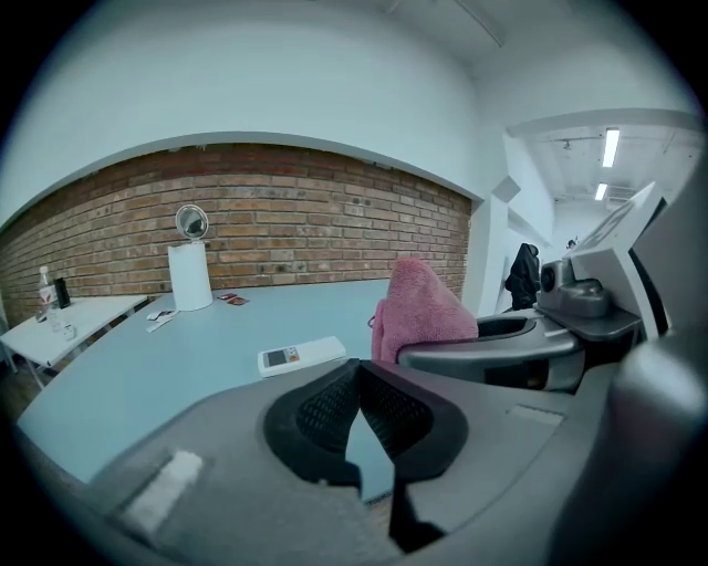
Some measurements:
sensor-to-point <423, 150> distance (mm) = 788
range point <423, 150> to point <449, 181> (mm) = 280
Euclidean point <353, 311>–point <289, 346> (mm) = 239
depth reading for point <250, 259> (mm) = 674
